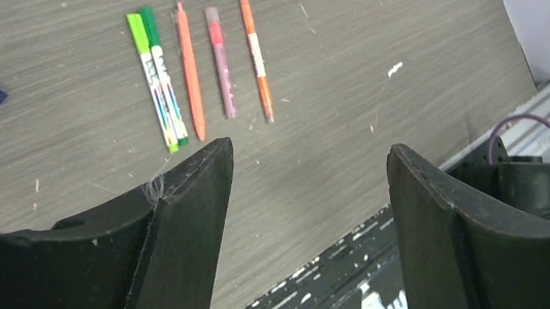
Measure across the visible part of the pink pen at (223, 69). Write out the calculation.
Real size ≈ 11.9 cm
Endpoints: (211, 8), (233, 118)
Apparent size = √((233 - 211)² + (118 - 8)²) = 112 px
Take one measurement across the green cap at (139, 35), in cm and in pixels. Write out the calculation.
Real size ≈ 3.9 cm
Endpoints: (132, 13), (145, 53)
Apparent size = √((145 - 132)² + (53 - 13)²) = 42 px
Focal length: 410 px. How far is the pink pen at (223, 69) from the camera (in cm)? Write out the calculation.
Distance from the camera = focal length · real size / apparent size = 410 · 11.9 / 112 = 43.6 cm
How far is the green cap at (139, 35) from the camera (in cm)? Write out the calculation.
Distance from the camera = focal length · real size / apparent size = 410 · 3.9 / 42 = 38.1 cm
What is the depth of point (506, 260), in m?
0.056
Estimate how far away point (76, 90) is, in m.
0.364
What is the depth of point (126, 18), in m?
0.392
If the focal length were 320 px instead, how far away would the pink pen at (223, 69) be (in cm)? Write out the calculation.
Distance from the camera = focal length · real size / apparent size = 320 · 11.9 / 112 = 34.0 cm
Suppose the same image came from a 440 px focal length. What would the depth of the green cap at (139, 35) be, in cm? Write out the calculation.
Distance from the camera = focal length · real size / apparent size = 440 · 3.9 / 42 = 40.9 cm
